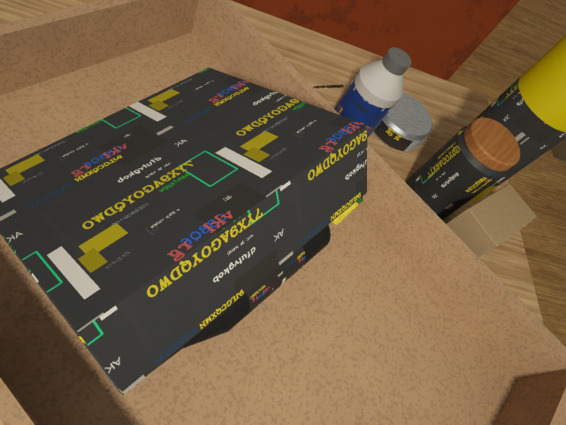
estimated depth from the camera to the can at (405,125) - 597 mm
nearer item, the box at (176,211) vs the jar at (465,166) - the box
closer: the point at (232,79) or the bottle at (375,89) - the point at (232,79)
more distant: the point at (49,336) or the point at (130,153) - the point at (49,336)
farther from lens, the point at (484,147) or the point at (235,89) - the point at (484,147)
